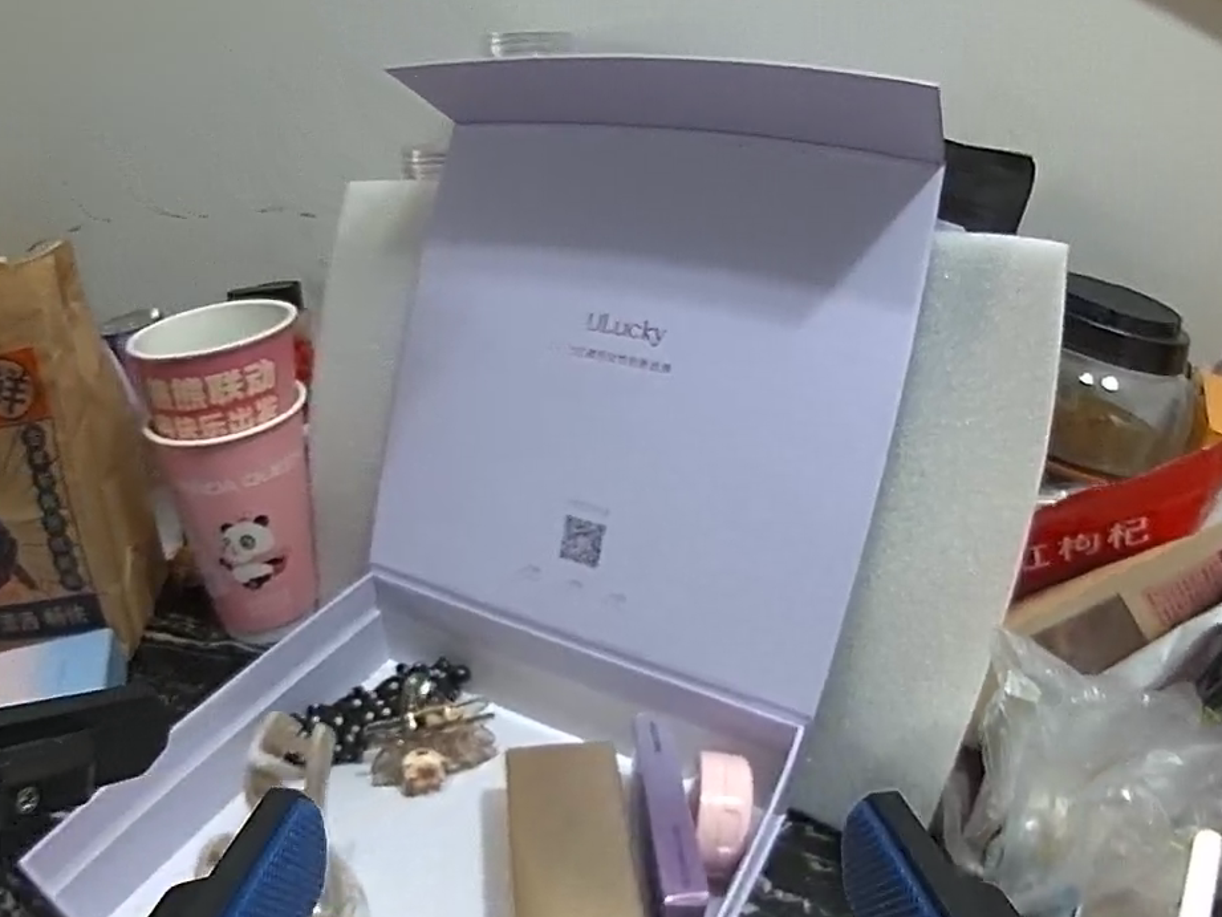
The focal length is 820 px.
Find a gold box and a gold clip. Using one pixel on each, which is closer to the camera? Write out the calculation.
Gold box: at (573, 888), depth ≈ 27.1 cm
Gold clip: at (430, 745), depth ≈ 35.3 cm
Comparison: 27.1 < 35.3
Answer: gold box
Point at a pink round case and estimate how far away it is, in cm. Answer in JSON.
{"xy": [727, 800], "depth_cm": 29.2}
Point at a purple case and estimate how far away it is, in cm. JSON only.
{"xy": [672, 855], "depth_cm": 26.8}
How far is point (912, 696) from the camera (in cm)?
29.6
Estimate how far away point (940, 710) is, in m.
0.290
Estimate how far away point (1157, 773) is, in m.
0.208
